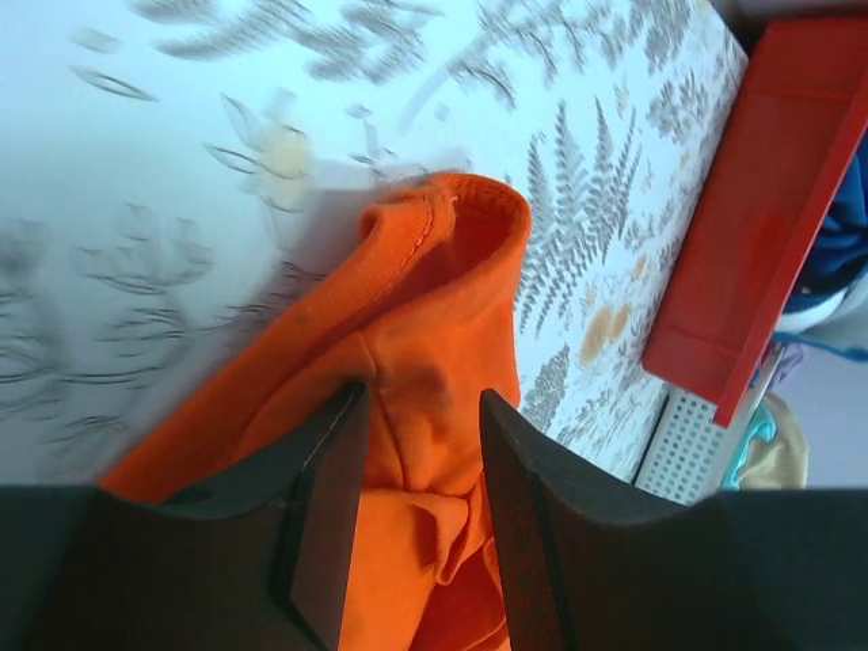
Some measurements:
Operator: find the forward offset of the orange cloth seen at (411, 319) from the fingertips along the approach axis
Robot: 5 mm.
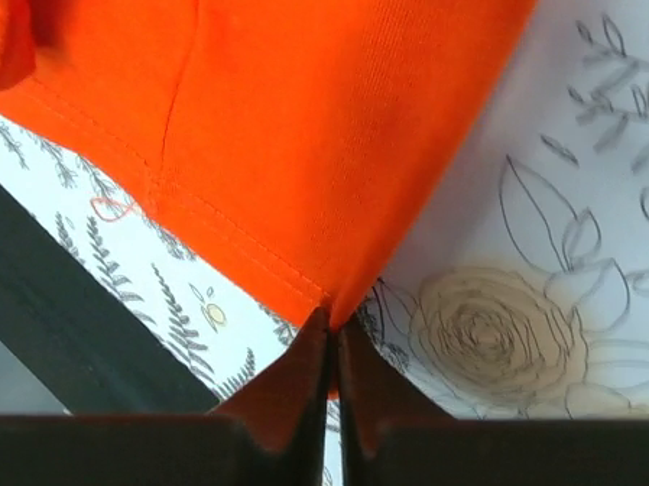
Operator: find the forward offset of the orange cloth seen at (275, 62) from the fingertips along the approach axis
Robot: 25 mm.
